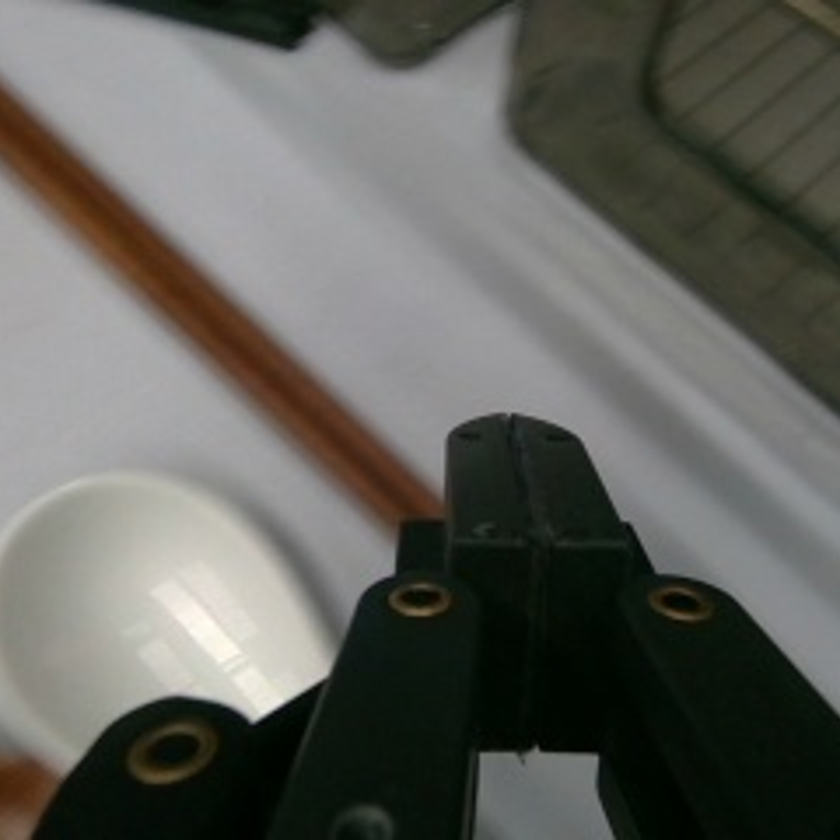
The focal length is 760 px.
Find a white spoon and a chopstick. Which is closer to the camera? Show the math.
White spoon: pixel (145, 603), depth ≈ 11.9 cm
Chopstick: pixel (148, 264), depth ≈ 15.8 cm
Depths: 11.9 < 15.8
Closer to the camera: white spoon
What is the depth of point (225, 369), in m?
0.149
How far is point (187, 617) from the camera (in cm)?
12.0
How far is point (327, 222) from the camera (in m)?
0.163
